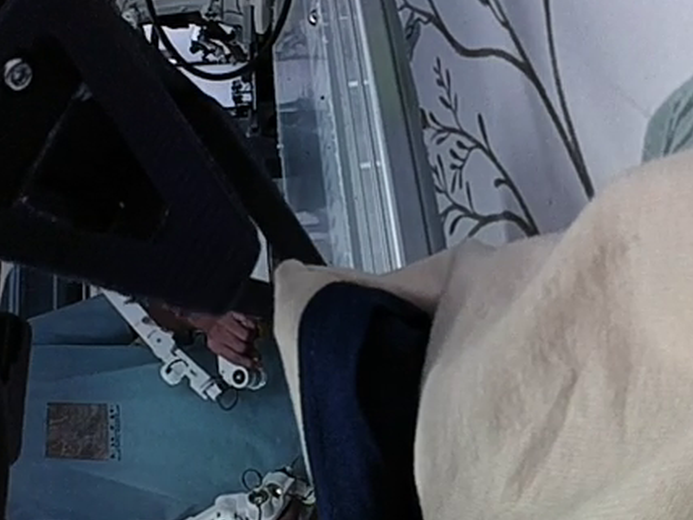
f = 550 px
Query: Is the surface at (167, 297) or is the surface at (527, 310) the farther one from the camera?
Result: The surface at (167, 297)
Query: Can you tell me which is farther away, the surface at (447, 65) or the surface at (59, 41)?
Result: The surface at (447, 65)
Query: Is the surface at (259, 2) more remote from the camera than the surface at (297, 250)? Return a boolean.
Result: True
